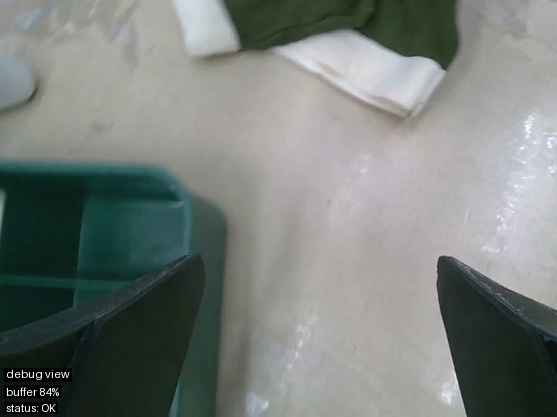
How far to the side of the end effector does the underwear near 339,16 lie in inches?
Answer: Right 0.3 in.
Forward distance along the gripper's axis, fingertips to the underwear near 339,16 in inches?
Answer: 8.4 in.
